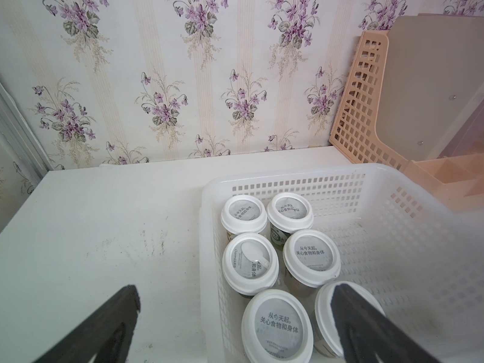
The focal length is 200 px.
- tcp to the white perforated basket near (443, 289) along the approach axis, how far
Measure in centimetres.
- 12.5 cm
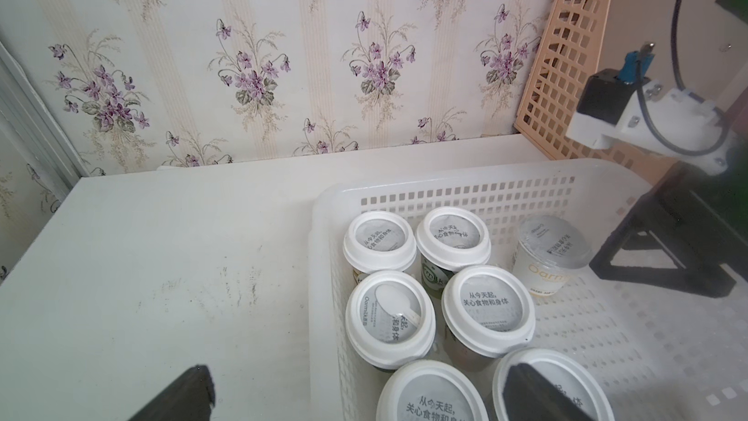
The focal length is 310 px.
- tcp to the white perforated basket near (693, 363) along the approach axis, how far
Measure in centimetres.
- 12.0 cm
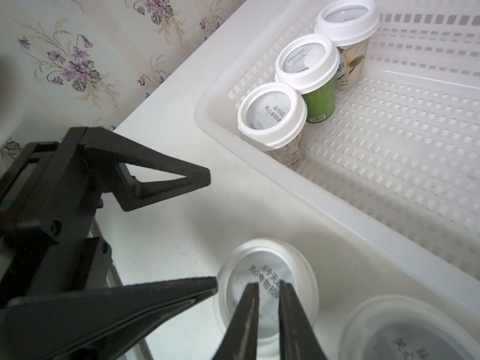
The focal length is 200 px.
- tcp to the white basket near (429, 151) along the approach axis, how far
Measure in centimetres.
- 14.1 cm
